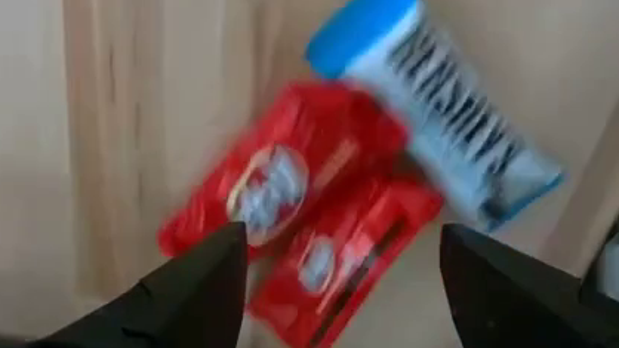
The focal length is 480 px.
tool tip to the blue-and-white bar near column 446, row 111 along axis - 35 millimetres.
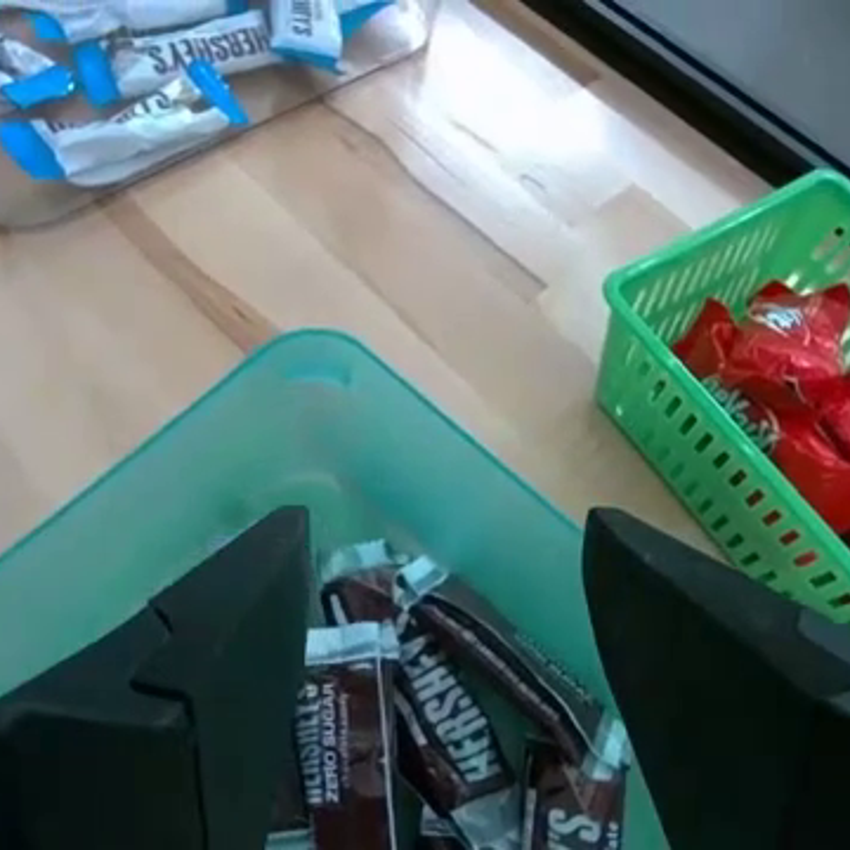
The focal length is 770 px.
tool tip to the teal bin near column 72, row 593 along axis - 71 millimetres.
